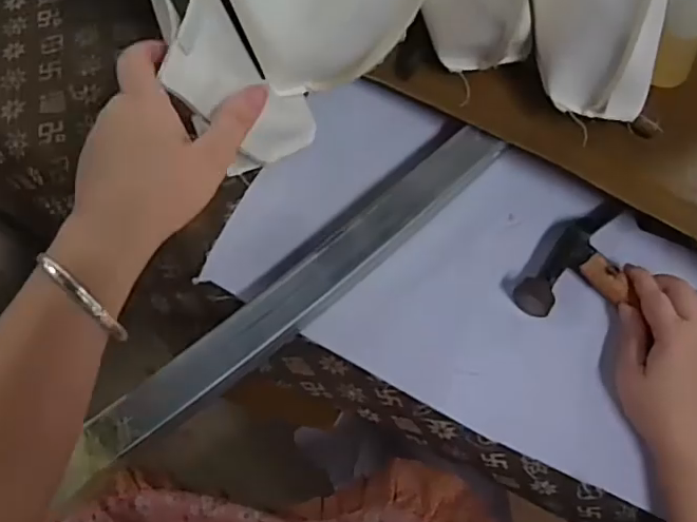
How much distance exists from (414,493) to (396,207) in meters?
0.331

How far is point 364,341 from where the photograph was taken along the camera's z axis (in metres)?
0.442

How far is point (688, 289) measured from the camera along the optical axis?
436 millimetres

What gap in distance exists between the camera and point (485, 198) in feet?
1.584

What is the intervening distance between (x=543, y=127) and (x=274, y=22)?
0.745ft

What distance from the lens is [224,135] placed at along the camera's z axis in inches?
13.09

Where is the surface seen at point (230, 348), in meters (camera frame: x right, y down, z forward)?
(-0.072, 0.054, 0.394)

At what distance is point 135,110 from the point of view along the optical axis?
313 mm

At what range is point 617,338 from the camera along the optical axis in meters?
0.450

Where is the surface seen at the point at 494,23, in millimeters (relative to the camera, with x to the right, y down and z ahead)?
(107, -159, 420)

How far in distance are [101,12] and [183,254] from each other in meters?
0.238

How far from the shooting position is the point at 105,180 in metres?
0.309

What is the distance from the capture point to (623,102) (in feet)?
1.434

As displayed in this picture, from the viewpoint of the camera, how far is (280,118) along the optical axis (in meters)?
0.452

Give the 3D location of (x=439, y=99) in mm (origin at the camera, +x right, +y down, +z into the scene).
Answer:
(73, -122, 488)
